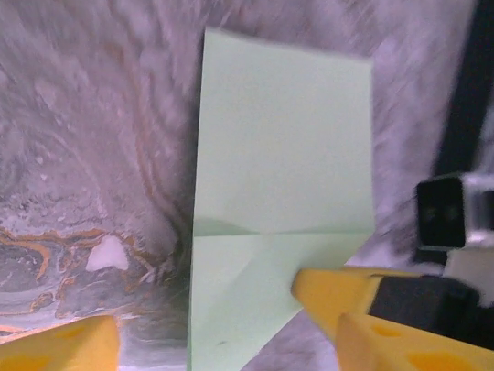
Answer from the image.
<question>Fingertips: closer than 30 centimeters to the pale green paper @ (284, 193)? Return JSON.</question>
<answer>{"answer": true}</answer>
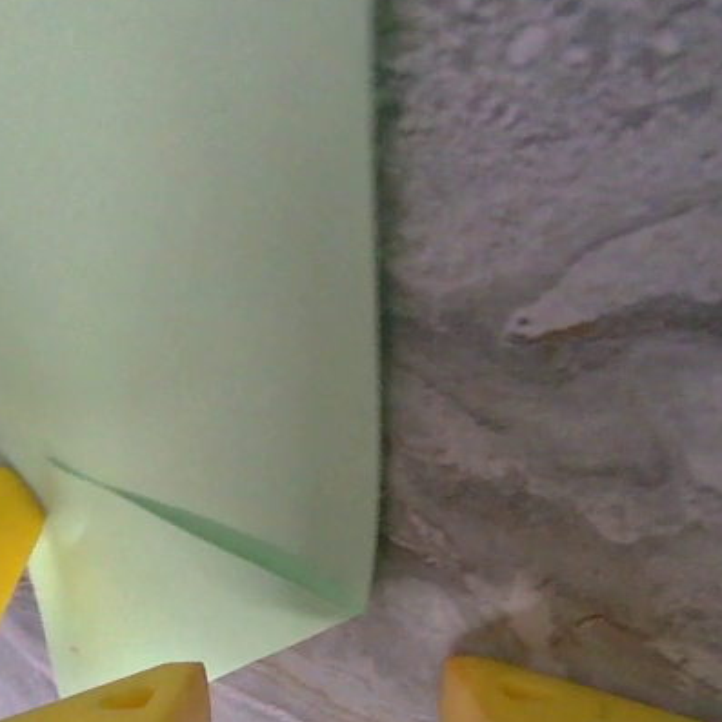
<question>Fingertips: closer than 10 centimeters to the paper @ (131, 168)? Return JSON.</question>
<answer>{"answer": true}</answer>
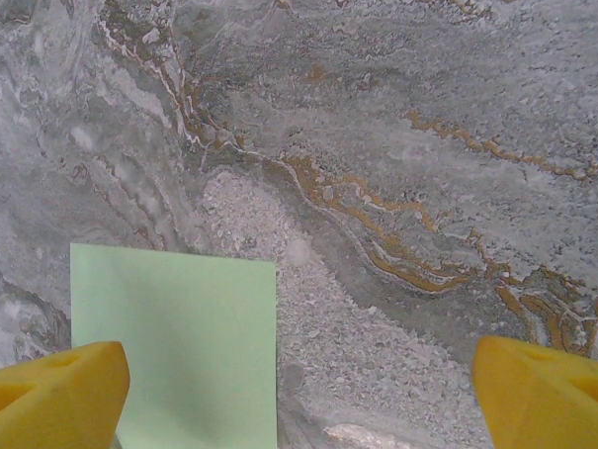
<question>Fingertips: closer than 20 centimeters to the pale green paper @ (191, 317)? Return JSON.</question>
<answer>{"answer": true}</answer>
